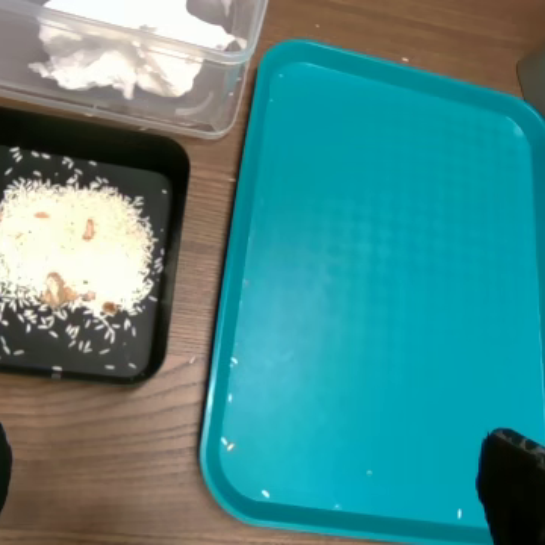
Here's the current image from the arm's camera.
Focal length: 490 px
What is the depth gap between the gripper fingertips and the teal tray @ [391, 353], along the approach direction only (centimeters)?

About 26 cm.

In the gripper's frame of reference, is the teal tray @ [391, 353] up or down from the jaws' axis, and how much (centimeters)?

16 cm down.

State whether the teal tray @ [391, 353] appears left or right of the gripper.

Right.

